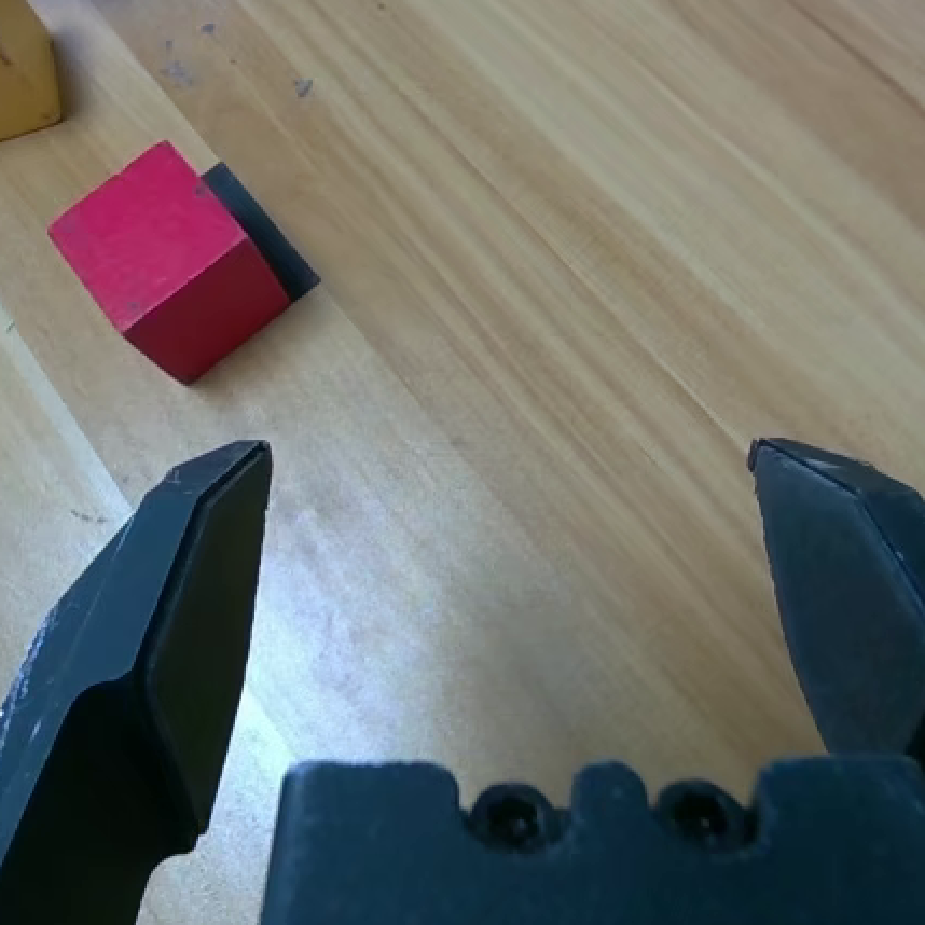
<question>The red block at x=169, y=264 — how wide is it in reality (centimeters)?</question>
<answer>5.4 centimeters</answer>
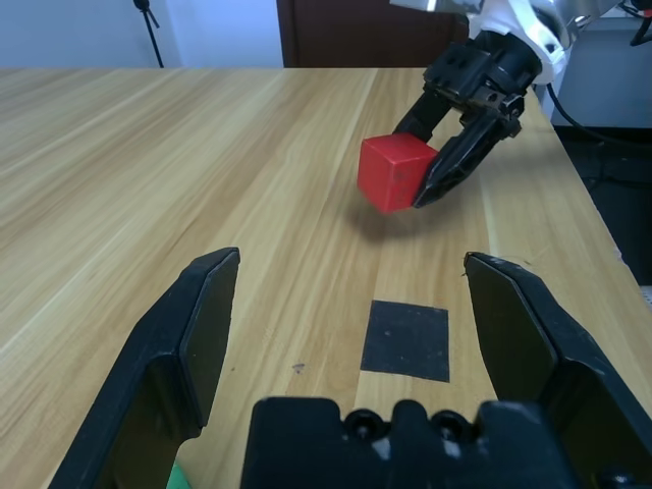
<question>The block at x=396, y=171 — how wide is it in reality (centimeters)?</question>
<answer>5.0 centimeters</answer>
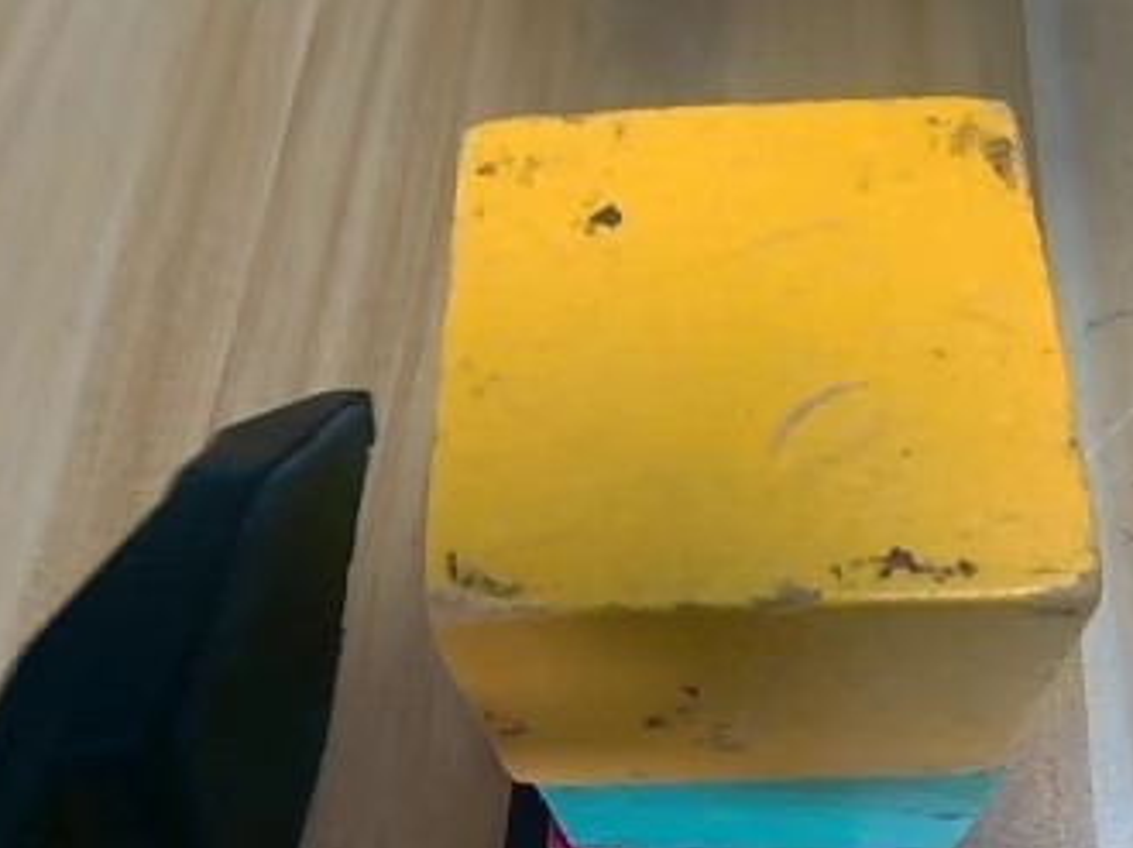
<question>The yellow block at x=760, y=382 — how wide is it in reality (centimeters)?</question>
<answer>4.1 centimeters</answer>
